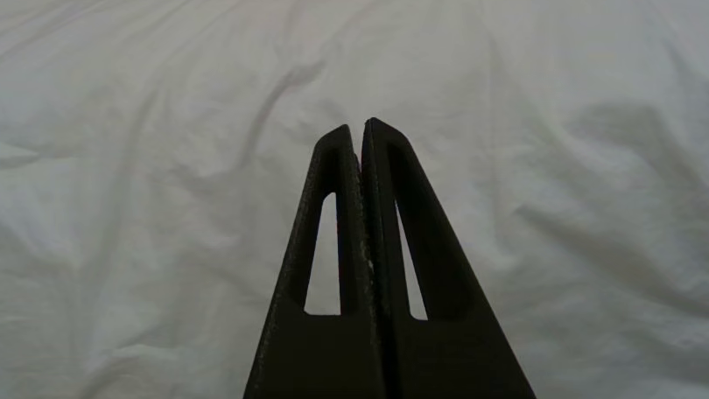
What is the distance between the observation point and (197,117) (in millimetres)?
438

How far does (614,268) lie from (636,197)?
0.058m

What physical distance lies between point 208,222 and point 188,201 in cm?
2.3

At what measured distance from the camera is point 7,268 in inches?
17.51

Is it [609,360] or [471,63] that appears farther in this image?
[609,360]

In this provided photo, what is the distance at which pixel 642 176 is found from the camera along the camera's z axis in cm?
43.1

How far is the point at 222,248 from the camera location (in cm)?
44.8

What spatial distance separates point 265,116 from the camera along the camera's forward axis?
43.8cm

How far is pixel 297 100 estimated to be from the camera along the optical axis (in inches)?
17.33

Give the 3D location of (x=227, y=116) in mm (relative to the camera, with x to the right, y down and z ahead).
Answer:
(-100, -65, 438)

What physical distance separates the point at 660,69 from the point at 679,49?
0.023m

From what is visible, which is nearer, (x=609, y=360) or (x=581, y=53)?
(x=581, y=53)

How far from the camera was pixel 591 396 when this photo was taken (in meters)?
0.503

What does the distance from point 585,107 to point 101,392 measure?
0.445m

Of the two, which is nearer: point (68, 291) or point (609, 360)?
point (68, 291)

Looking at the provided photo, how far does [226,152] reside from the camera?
0.437 m

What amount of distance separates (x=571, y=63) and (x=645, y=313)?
0.678 feet

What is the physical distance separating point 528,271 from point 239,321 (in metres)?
0.232

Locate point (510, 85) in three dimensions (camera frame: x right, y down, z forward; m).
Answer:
(0.117, -0.086, 0.436)

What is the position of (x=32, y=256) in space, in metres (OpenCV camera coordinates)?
(-0.257, 0.046, 0.438)

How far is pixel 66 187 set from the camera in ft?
1.438
